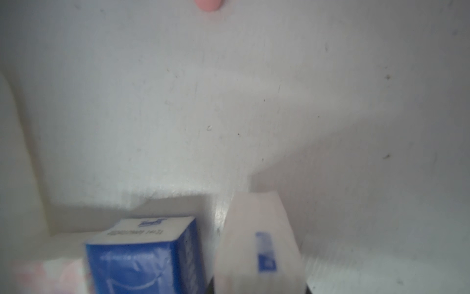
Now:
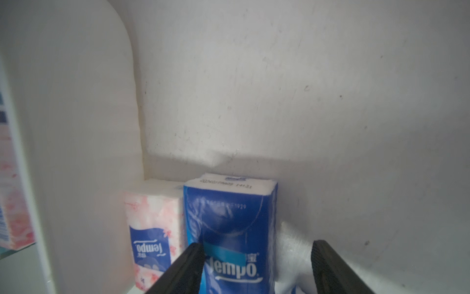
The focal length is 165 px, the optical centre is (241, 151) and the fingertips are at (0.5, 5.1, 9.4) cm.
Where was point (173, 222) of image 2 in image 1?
[79, 285]
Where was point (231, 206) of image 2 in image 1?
[138, 258]
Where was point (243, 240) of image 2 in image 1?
[155, 290]
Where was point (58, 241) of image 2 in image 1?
out of view
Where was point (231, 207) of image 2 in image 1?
[138, 259]
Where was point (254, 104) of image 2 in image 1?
[163, 145]
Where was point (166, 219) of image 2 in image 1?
[69, 283]
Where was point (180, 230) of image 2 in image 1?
[89, 291]
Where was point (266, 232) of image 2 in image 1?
[178, 276]
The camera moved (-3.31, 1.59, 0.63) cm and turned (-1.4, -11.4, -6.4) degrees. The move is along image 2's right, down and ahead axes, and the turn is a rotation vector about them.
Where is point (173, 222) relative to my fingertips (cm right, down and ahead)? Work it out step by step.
Match in image 1: (79, 285)
Lens distortion: small
Without the rotation = (79, 285) rotated by (1.4, 11.4, 6.4) degrees = (125, 245)
Parallax in x = 125 - 173 = -48 px
Pixels from centre = 125 - 241 = -116 px
Depth = (focal length * move right - pixels from centre * move ahead) / parallax = (165 * (-3.31) - (-116) * 0.63) / (-48) = (-546.15 - (-73.08)) / (-48) = -473.07 / (-48) = 9.9 cm
Right of the camera: about -4.1 cm
Down from the camera: about 3.9 cm
From the fingertips = (right, down, depth) - fingertips = (-4.1, 3.9, 9.9) - (0.5, 5.1, 9.4) = (-4.6, -1.2, 0.5) cm
Between the fingers? maybe
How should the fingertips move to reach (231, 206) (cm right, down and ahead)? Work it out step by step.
Match in image 1: (138, 258)
Lens distortion: small
Without the rotation = (138, 258) rotated by (1.4, 11.4, 6.4) degrees = (171, 233)
Parallax in x = 171 - 231 = -60 px
Pixels from centre = 171 - 241 = -70 px
Depth = (focal length * move right - pixels from centre * move ahead) / parallax = (165 * (-3.31) - (-70) * 0.63) / (-60) = (-546.15 - (-44.1)) / (-60) = -502.05 / (-60) = 8.4 cm
Right of the camera: about -0.5 cm
Down from the camera: about 2.6 cm
From the fingertips = (right, down, depth) - fingertips = (-0.5, 2.6, 8.4) - (0.5, 5.1, 9.4) = (-1.0, -2.5, -1.0) cm
Between the fingers? no
